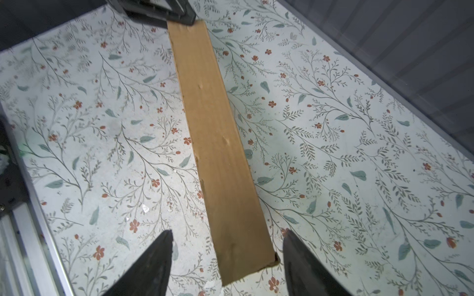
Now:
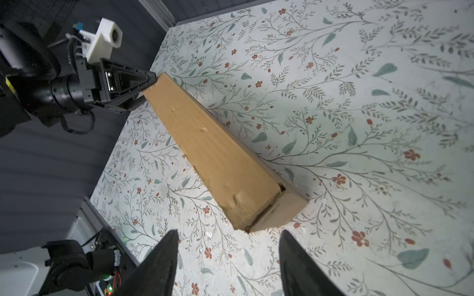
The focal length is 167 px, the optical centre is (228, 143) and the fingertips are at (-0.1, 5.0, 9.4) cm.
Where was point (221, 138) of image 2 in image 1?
[241, 166]
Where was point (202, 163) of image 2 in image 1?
[212, 184]
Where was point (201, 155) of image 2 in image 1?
[214, 172]
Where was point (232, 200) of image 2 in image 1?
[229, 250]
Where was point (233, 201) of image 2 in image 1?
[229, 252]
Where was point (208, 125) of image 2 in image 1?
[233, 140]
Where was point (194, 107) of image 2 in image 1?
[225, 104]
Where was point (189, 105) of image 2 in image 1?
[220, 96]
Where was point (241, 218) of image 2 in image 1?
[231, 274]
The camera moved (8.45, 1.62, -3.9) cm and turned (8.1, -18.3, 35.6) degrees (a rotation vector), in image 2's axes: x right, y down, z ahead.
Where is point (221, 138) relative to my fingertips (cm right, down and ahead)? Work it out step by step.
In image 1: (241, 166)
Lens distortion: small
With the camera's turn undone = (241, 166) rotated by (-8.1, 18.3, -35.6) degrees = (316, 162)
Shift in x = 316 - 221 = 95 px
Pixels from centre = 316 - 228 = 88 px
Depth = (focal length * move right - pixels from centre * move ahead) / shift = (167 * 8.45 - 88 * (-3.9)) / 95 = (1411.15 - (-343.2)) / 95 = 1754.35 / 95 = 18.5 cm
Right of the camera = (x - centre x) * depth / focal length = (221 - 228) * 18.5 / 167 = -0.8 cm
Down from the camera = (y - centre y) * depth / focal length = (138 - 143) * 18.5 / 167 = -0.6 cm
From the fingertips = (right, down, depth) - fingertips = (-0.8, -0.6, 18.5) - (-0.1, 5.0, 9.4) = (-0.7, -5.6, 9.1) cm
Is that point where the fingertips would close? no
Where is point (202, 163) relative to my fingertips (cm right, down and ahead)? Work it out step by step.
In image 1: (212, 184)
Lens distortion: small
With the camera's turn undone = (212, 184) rotated by (-8.1, 18.3, -35.6) degrees = (301, 196)
Shift in x = 301 - 202 = 99 px
Pixels from centre = 301 - 228 = 73 px
Depth = (focal length * move right - pixels from centre * move ahead) / shift = (167 * 8.45 - 73 * (-3.9)) / 99 = (1411.15 - (-284.7)) / 99 = 1695.85 / 99 = 17.1 cm
Right of the camera ≈ -2.7 cm
Down from the camera ≈ 1.9 cm
From the fingertips = (right, down, depth) - fingertips = (-2.7, 1.9, 17.1) - (-0.1, 5.0, 9.4) = (-2.6, -3.1, 7.7) cm
Is that point where the fingertips would close? no
